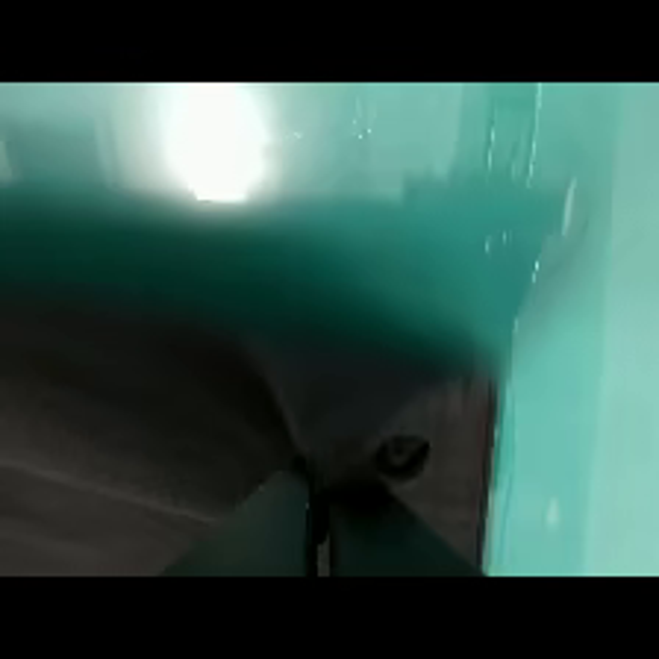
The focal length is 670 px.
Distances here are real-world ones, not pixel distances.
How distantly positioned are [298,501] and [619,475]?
0.271m

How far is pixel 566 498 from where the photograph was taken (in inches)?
13.87

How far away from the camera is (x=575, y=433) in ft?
1.108

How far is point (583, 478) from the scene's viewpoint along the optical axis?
0.347m

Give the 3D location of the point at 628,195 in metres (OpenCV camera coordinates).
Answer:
(0.150, -0.075, 0.296)

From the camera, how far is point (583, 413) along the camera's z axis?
1.095 ft

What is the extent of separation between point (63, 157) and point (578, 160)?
0.238 meters

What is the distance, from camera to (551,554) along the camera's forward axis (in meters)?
0.368

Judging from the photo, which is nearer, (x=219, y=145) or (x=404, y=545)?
(x=404, y=545)

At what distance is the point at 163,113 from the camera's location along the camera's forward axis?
31.4cm

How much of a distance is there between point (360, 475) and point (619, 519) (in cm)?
26.3

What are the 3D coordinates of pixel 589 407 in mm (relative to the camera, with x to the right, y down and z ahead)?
(150, 20, 333)

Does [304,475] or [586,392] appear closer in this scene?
[304,475]

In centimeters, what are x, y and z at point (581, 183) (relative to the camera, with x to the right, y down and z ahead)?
(12.5, -7.7, 28.7)

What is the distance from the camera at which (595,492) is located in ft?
1.148

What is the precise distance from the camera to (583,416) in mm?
334

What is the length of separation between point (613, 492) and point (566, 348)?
9.1cm

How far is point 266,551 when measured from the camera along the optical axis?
11.1cm

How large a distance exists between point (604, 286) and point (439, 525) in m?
0.130

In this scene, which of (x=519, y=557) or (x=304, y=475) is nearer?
(x=304, y=475)

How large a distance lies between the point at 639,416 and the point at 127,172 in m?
0.274
